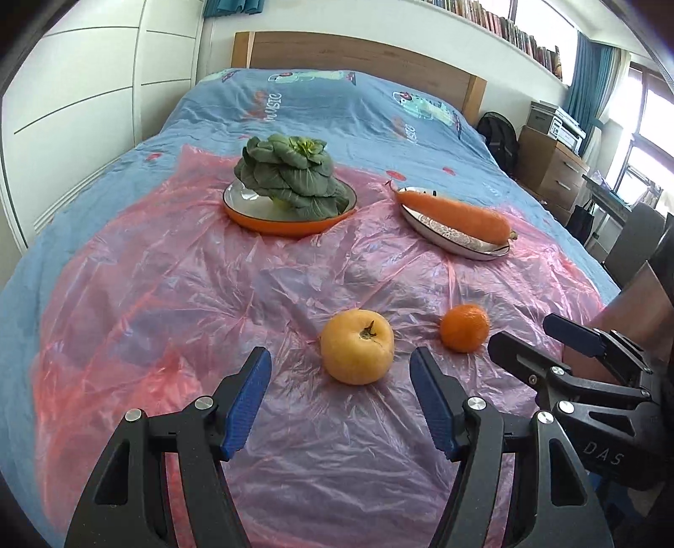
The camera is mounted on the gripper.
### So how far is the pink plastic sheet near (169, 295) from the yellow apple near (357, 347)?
150 millimeters.

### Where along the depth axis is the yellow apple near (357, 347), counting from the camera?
158 millimeters.

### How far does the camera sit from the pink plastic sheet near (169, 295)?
173 millimeters.

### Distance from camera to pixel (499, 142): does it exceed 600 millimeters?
Yes.

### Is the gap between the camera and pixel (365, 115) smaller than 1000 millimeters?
Yes.

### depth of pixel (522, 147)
1341 millimeters.

